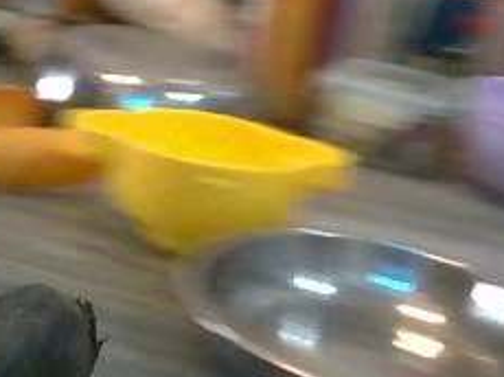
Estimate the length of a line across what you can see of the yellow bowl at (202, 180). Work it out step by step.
True size ~ 11.3 cm
Endpoints: (108, 180), (347, 180)
Size in the image = 347 - 108 = 239 px
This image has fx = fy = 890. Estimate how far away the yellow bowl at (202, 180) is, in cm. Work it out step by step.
Distance = focal length * true size / size in the image = 890 * 11.3 / 239 = 42.1 cm
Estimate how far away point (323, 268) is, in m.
0.39
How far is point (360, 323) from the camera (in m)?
0.37
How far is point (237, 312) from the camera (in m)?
0.35
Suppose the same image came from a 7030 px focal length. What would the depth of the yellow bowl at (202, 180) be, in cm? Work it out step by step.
Distance = focal length * true size / size in the image = 7030 * 11.3 / 239 = 332.4 cm
